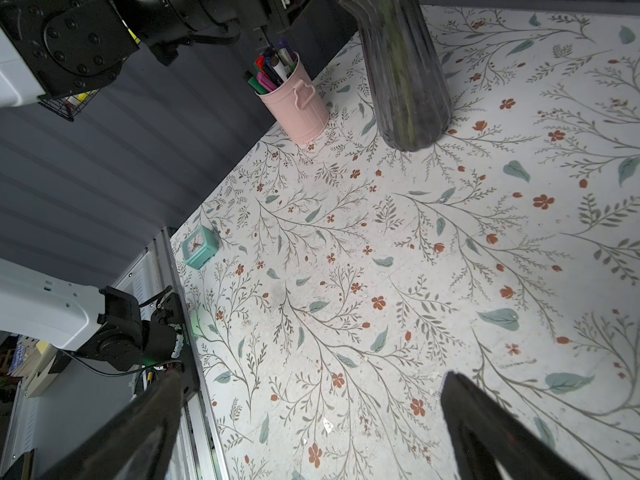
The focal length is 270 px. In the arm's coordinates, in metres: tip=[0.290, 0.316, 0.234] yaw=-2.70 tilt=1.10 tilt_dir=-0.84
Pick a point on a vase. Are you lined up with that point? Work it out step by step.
Vase: at (406, 79)
Where the gripper would land if lowered vertically: (425, 407)
Offset right in the picture ≈ 0.057 m (measured in the arm's xy plane; from this camera angle, the point appears left of the landing spot)
Offset up in the picture ≈ 0.303 m
Picture right, in the arm's axes = (cos(yaw), sin(yaw)) = (cos(-2.70), sin(-2.70)) = (-0.904, -0.427)
Picture up, in the arm's axes = (-sin(yaw), cos(yaw)) = (0.427, -0.904)
Move = offset right · picture right + offset up · picture up = 0.057 · (-0.904, -0.427) + 0.303 · (0.427, -0.904) = (0.078, -0.298) m
Goal = tip + move = (0.290, 0.316) + (0.078, -0.298) = (0.368, 0.018) m
Distance to move = √(0.078² + (-0.298)²) = 0.308 m
Lined up (within 0.02 m)? 0.308 ≥ 0.02, so no
